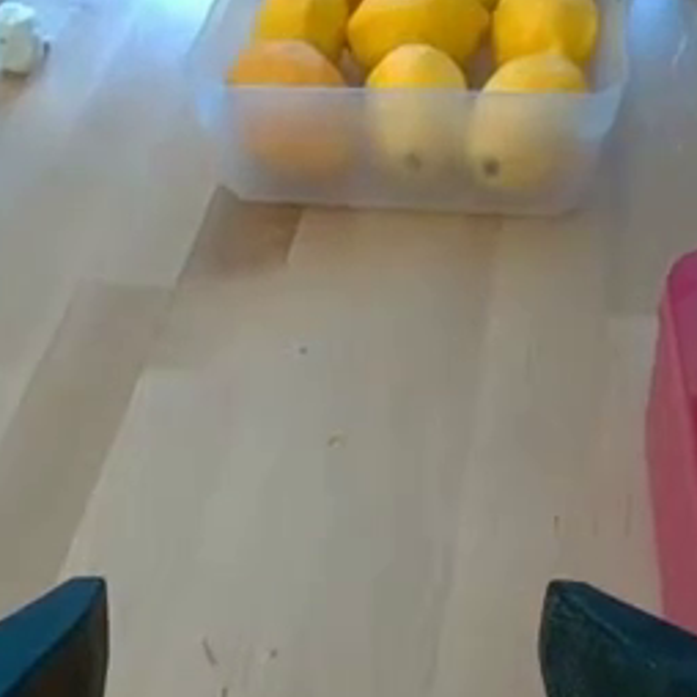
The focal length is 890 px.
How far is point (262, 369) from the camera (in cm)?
37.5
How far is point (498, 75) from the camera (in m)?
0.396
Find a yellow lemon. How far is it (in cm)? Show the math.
Location: (547, 12)
Edge pixels: (495, 17), (596, 20)
Size in the image = √((596 - 495)² + (20 - 17)²) = 101 px
Real size ≈ 4.7 cm
Depth = focal length · real size / size in the image = 890 · 4.7 / 101 = 41.4 cm
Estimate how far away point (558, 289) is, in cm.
37.7
